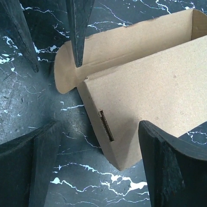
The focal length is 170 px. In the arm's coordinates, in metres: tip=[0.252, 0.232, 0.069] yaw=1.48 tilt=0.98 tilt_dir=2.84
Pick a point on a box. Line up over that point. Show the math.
Box: at (172, 82)
Spot straight below the gripper: (95, 123)
Error right in the picture ≈ 0.076 m
Error up in the picture ≈ 0.042 m
Picture right, in the arm's axes = (cos(yaw), sin(yaw)) = (cos(1.48), sin(1.48)) = (0.091, 0.996)
Picture up, in the arm's axes = (-sin(yaw), cos(yaw)) = (-0.996, 0.091)
Move = error right × picture right + error up × picture up = 0.076 × (0.091, 0.996) + 0.042 × (-0.996, 0.091) = (-0.035, 0.080) m
New position = tip + move = (0.252, 0.232) + (-0.035, 0.080) = (0.217, 0.312) m
Distance to move = √((-0.035)² + 0.080²) = 0.087 m
Lined up already (within 0.02 m)? 0.087 ≥ 0.02, so no
